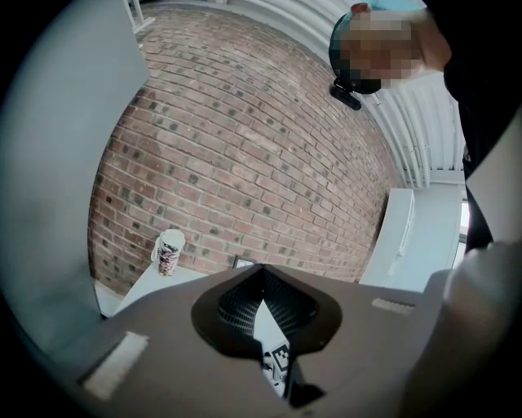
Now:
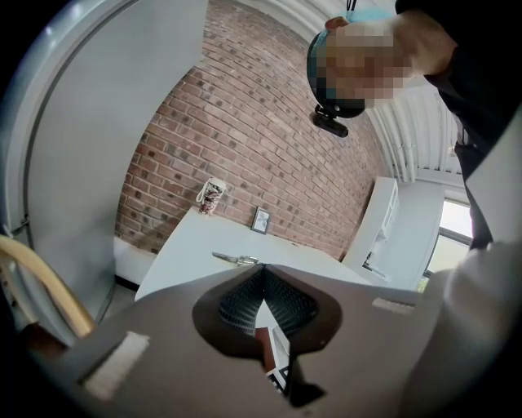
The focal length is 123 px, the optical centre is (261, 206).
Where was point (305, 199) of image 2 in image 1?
[303, 236]
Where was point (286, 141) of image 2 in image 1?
[270, 164]
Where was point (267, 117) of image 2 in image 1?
[239, 134]
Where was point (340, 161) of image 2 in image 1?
[347, 178]
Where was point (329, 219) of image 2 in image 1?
[336, 251]
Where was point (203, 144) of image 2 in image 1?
[157, 184]
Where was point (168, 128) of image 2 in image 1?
[120, 168]
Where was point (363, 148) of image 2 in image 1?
[373, 157]
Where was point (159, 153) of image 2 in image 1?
[115, 198]
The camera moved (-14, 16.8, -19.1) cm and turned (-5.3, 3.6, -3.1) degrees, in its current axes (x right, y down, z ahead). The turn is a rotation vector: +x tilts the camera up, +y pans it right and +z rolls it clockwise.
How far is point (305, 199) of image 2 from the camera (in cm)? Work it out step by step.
In image 1: (303, 236)
Lens distortion: small
Corrected for the turn = (303, 236) rotated by (5.3, -3.6, 3.1) degrees = (293, 226)
Disparity in y = 226 − 199 = 27 px
Pixels from centre = 226 − 206 = 20 px
Depth = (focal length × move down − pixels from centre × move ahead) / disparity = (123 × 16.8 − 20 × (-19.1)) / 27 = (2066.4 − (-382)) / 27 = 2448.4 / 27 = 90.7 cm
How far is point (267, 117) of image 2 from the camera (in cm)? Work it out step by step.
In image 1: (239, 134)
Lens distortion: too large to triangulate
Estimated depth ≈ 64.4 cm
